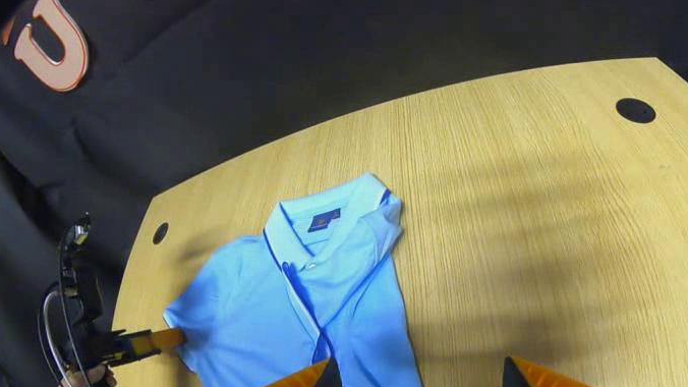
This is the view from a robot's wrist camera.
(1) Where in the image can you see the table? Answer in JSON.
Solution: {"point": [628, 260]}
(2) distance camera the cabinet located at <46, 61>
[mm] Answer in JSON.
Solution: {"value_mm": null}
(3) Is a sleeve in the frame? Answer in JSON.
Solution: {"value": true}
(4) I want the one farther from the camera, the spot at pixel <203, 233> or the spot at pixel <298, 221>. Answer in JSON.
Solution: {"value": "spot at pixel <203, 233>"}
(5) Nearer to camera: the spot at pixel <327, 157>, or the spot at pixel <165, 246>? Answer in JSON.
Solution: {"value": "spot at pixel <327, 157>"}
